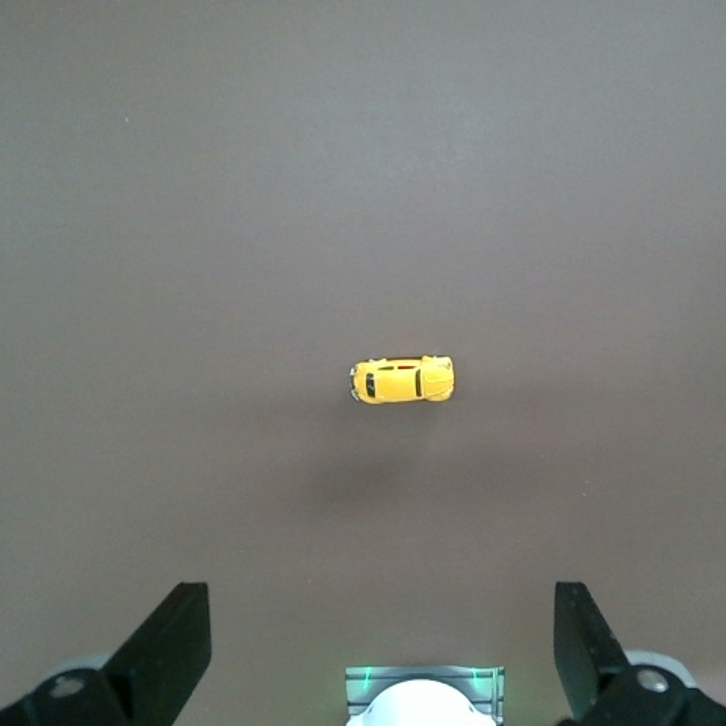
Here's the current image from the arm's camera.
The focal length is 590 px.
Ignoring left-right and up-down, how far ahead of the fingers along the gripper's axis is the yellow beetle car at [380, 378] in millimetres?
442 mm.
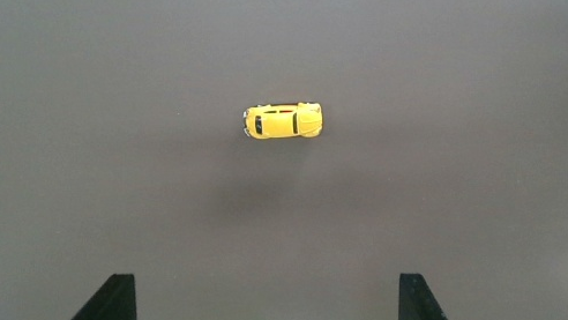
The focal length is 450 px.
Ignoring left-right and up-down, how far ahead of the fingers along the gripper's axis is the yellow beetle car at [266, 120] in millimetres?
443 mm.
